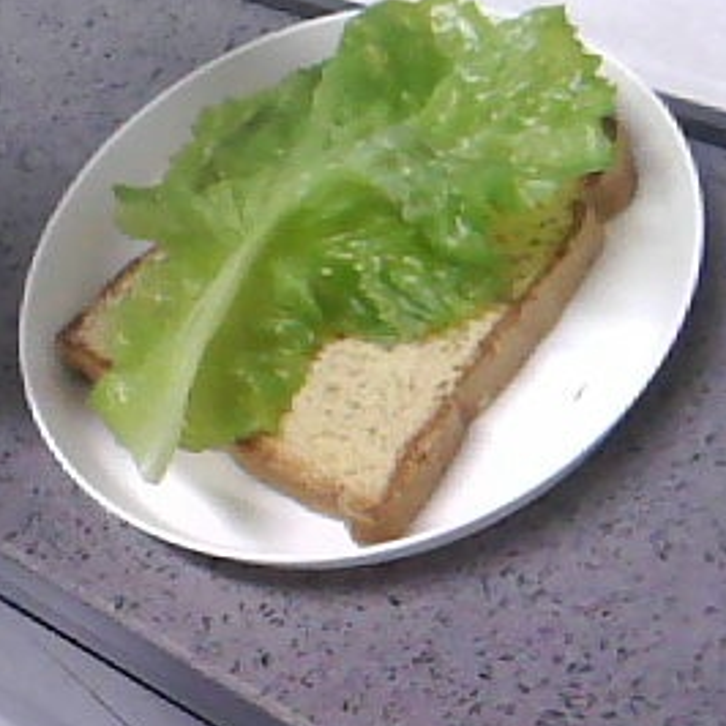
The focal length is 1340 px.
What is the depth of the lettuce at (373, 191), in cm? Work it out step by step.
True size ≈ 14.1 cm
Opposite edges: (112, 358), (590, 53)
Size in pixels = √((590 - 112)² + (358 - 53)²) = 567 px
Distance = focal length · true size / size in pixels = 1340 · 14.1 / 567 = 33.3 cm
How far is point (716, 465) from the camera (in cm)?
32.0
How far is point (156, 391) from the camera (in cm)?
31.1
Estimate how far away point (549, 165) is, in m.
0.320
